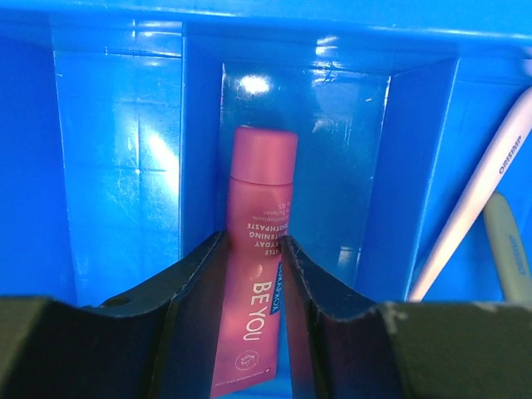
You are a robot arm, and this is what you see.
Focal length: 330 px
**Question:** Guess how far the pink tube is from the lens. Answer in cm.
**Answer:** ~13.3 centimetres

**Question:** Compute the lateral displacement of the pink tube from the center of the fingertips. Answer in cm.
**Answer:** 0.4 centimetres to the right

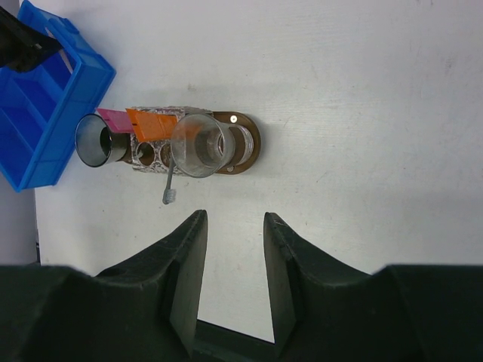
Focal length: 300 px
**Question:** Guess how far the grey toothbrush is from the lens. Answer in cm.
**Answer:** ~38.7 centimetres

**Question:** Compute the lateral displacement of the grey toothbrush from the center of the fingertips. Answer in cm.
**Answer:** 8.8 centimetres to the left

